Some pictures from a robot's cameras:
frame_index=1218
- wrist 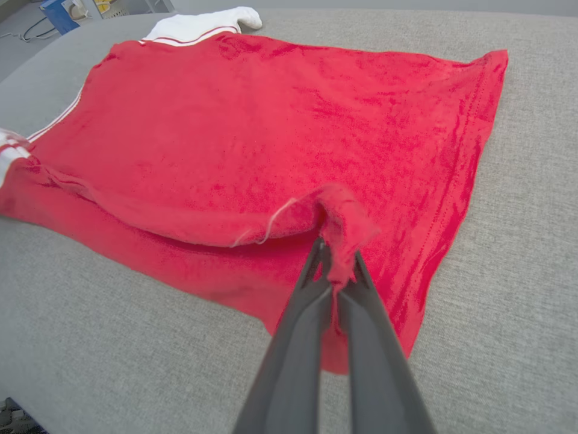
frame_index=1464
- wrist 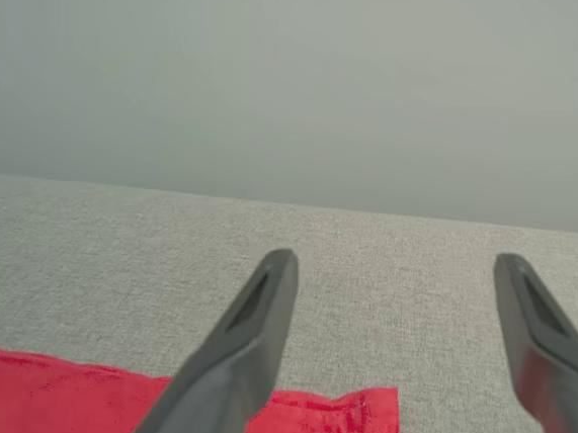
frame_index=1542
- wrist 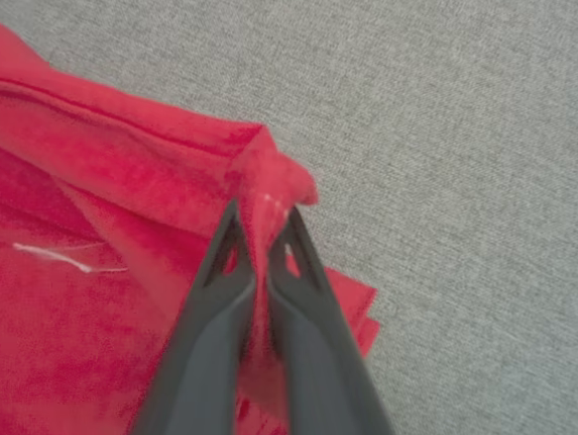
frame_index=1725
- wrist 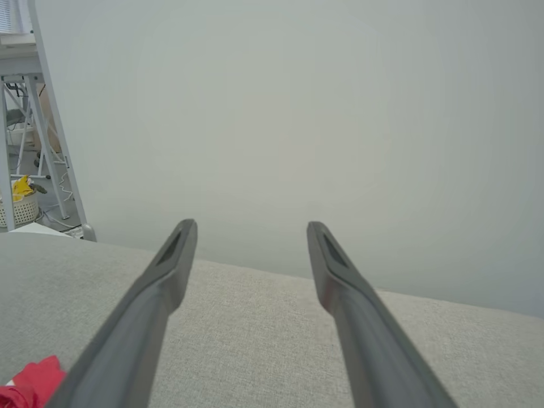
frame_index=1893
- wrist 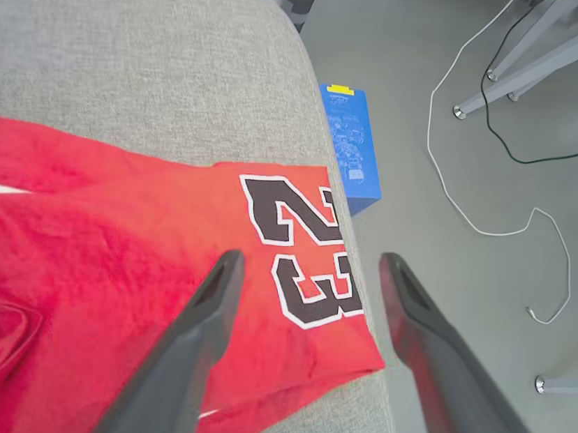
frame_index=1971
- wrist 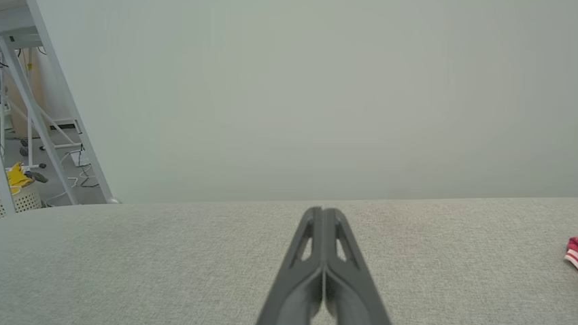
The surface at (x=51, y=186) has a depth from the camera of 1779 mm.
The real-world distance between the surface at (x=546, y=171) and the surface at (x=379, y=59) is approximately 371 mm.
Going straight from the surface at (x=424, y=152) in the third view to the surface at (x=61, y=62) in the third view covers 137 mm.
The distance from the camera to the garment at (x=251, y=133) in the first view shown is 247 mm.
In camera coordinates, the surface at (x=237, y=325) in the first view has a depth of 186 mm.
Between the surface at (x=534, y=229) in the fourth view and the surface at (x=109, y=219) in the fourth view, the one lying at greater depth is the surface at (x=109, y=219) in the fourth view.
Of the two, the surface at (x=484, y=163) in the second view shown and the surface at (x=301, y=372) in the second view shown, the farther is the surface at (x=484, y=163) in the second view shown.
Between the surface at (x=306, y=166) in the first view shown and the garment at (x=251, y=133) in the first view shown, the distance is 61 mm.
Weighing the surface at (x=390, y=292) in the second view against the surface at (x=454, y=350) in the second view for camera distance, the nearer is the surface at (x=454, y=350) in the second view.
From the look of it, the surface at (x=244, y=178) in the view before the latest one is 235 mm from the camera.
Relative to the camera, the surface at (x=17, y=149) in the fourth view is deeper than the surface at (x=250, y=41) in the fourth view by 2031 mm.
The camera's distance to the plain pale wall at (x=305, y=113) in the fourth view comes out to 528 mm.
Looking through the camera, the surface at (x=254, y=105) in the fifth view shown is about 266 mm away.
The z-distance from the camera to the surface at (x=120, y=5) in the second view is 547 mm.
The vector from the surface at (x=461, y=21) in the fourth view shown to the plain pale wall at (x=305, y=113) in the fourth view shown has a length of 260 mm.
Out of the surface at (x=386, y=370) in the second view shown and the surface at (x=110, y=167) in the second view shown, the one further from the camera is the surface at (x=110, y=167) in the second view shown.
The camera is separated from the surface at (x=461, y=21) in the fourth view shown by 425 mm.
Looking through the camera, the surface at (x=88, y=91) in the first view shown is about 363 mm away.
